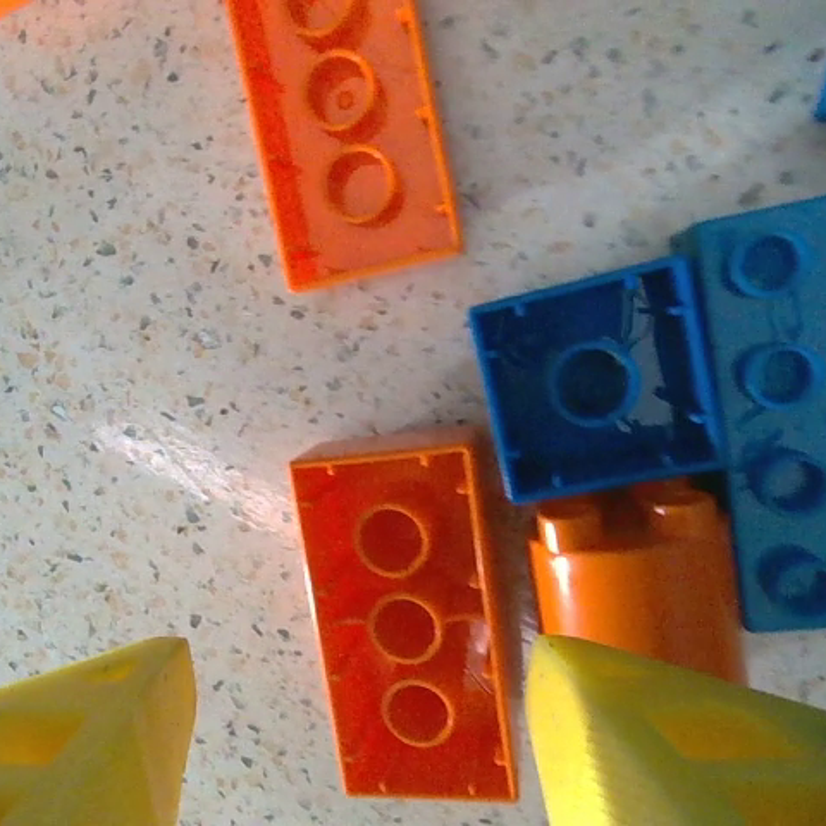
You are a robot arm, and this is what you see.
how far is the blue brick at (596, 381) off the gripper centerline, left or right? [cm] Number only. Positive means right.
+4
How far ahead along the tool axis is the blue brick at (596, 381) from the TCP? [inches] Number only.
1
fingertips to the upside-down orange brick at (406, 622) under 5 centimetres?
Yes
